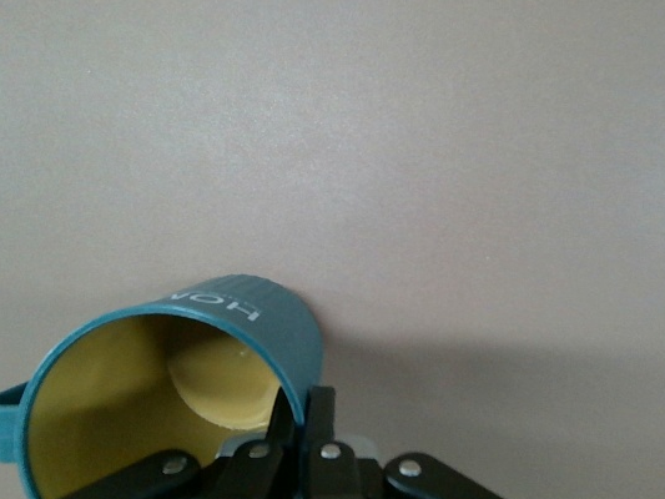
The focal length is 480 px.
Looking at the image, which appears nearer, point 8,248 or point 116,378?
point 116,378

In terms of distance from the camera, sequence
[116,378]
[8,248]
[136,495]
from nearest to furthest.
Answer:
[136,495], [116,378], [8,248]

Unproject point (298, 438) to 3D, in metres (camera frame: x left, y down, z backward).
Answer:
(0.010, 0.054, -0.140)

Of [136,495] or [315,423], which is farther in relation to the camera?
[315,423]

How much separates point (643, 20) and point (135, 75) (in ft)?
0.85

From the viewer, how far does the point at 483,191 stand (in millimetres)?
240

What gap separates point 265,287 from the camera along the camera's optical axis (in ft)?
0.74

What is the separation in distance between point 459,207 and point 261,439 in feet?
0.52

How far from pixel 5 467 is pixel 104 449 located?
13.1 cm

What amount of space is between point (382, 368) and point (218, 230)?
110 millimetres

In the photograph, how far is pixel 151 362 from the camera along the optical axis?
0.22 metres

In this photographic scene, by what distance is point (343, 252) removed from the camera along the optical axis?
0.25 meters

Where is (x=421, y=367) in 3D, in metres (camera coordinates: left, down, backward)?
(-0.045, 0.060, -0.244)

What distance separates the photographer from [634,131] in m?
0.23

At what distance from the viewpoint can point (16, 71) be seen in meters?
0.26

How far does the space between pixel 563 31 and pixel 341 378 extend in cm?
20.7

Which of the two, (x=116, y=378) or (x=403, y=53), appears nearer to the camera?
(x=116, y=378)

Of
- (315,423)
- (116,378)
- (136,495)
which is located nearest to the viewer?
(136,495)

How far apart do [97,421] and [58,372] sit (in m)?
0.04

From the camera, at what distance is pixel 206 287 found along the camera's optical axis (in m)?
0.20

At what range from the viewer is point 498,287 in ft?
0.79

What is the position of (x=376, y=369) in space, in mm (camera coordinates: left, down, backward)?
(-22, 61, -246)

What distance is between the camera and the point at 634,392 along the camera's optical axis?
23.7 cm
